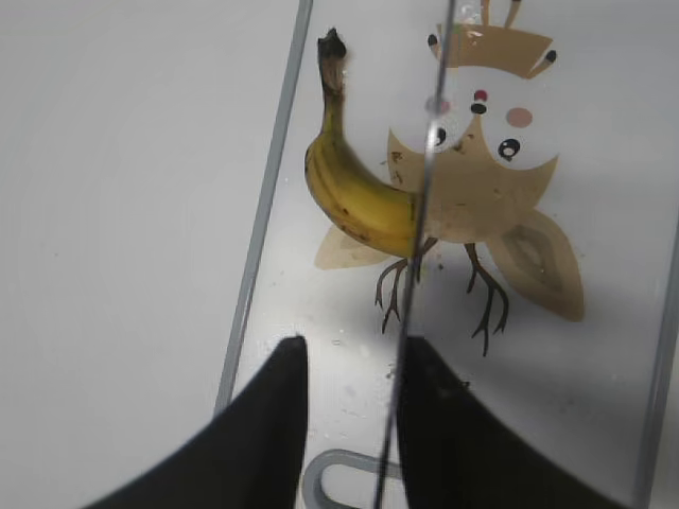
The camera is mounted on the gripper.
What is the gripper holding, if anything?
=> A thin, grey, blade-like object
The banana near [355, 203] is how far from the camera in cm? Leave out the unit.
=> 25.7
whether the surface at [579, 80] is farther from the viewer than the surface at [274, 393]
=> yes
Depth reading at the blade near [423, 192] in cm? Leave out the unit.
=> 28.1
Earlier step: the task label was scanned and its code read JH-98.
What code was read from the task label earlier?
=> JH-98
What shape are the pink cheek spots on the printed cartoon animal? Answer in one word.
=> Round
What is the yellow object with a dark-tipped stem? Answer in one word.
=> Banana
